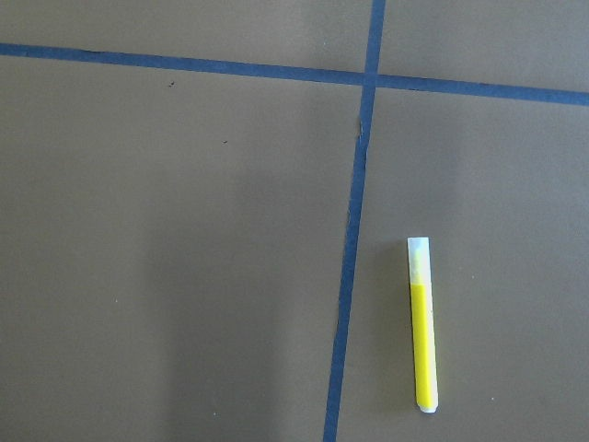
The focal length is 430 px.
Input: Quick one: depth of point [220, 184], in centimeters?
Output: 34.4 centimeters.
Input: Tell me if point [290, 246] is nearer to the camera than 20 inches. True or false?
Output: True.
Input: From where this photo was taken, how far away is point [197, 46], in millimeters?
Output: 347 millimeters.
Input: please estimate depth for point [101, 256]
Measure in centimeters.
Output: 35.0 centimeters.
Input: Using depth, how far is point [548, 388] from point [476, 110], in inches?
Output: 8.7 inches.
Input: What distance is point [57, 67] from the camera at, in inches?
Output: 13.9 inches.
